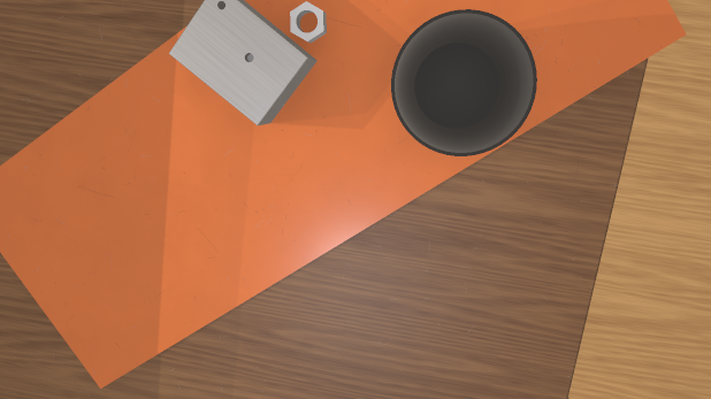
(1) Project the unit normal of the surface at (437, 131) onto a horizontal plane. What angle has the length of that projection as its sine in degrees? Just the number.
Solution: 75
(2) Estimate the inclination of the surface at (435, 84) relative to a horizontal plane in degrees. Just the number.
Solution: 0
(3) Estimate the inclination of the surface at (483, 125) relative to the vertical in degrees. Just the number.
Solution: 16
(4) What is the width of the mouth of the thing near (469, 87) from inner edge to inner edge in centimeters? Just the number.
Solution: 8.9
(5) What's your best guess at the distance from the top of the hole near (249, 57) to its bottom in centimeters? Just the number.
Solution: 0.7
